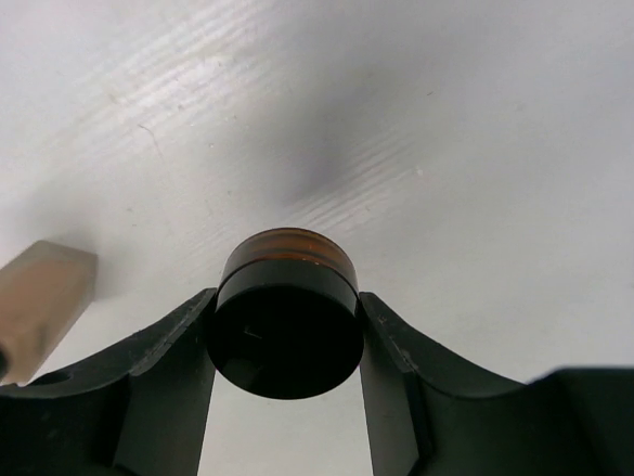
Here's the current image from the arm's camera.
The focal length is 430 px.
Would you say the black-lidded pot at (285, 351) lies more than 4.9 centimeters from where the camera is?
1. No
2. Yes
2
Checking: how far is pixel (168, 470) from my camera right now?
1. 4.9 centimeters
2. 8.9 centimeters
2
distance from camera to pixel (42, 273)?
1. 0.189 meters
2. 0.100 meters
1
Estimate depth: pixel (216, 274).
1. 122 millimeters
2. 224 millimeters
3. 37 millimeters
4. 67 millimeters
2
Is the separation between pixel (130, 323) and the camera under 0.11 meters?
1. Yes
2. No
2
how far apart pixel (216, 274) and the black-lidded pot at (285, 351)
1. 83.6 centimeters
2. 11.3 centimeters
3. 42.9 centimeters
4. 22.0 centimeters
2
